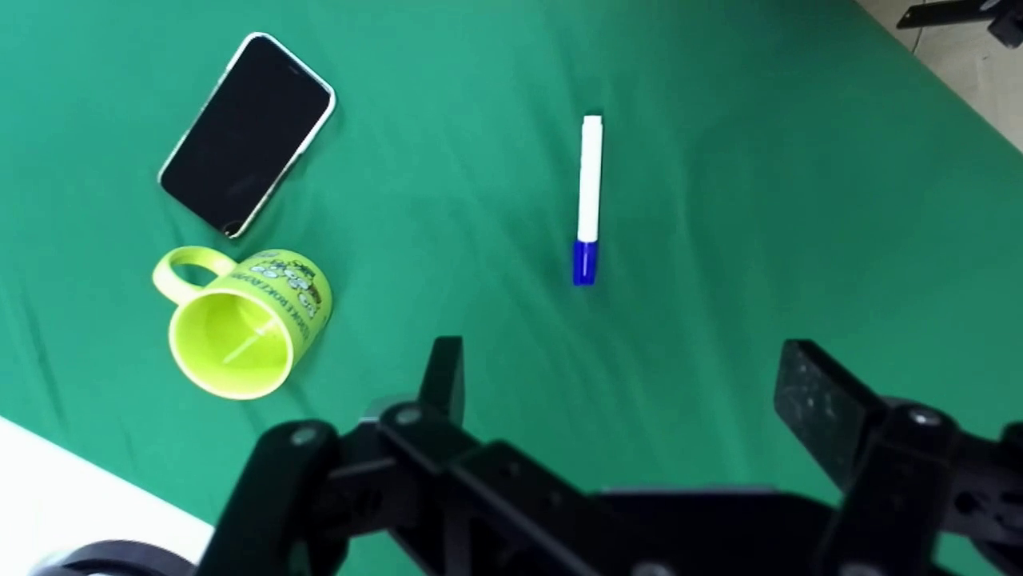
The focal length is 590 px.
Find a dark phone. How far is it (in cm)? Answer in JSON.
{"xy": [248, 136], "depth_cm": 44.4}
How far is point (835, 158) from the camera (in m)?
0.45
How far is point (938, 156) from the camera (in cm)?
44.5
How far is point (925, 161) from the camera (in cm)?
44.6
